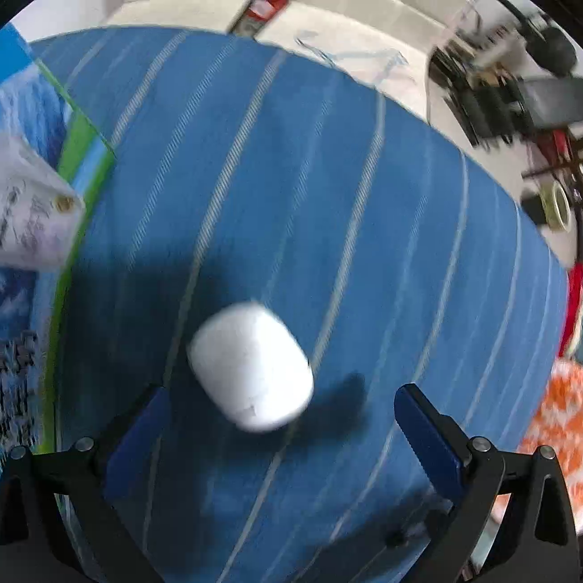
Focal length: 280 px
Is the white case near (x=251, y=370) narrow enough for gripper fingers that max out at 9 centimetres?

yes

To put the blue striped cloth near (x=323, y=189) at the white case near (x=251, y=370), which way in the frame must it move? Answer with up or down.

down

